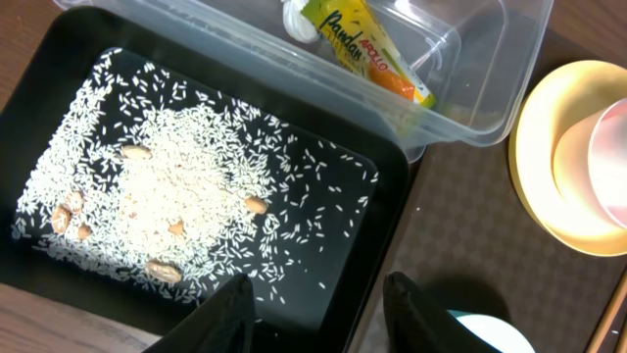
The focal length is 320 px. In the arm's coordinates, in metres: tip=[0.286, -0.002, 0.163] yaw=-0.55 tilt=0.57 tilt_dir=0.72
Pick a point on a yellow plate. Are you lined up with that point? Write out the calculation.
Yellow plate: pixel (584, 86)
Going straight down, the gripper lands at: (275, 235)
Error right in the image: about 0.301 m
Error up in the image: about 0.144 m
Image right, in the arm's axes = (cos(yaw), sin(yaw)) = (cos(-0.55), sin(-0.55)) = (0.853, -0.523)
Image up, in the arm's axes = (-sin(yaw), cos(yaw)) = (0.523, 0.853)
Move = error right * image right + error up * image up = 0.301 * (0.853, -0.523) + 0.144 * (0.523, 0.853) = (0.332, -0.035) m
Goal = tip + move = (0.286, -0.002) + (0.332, -0.035) = (0.618, -0.037) m
Length of the move = sqrt(0.332^2 + (-0.035)^2) = 0.334 m
Lined up (within 0.02 m)? 0.334 >= 0.02, so no
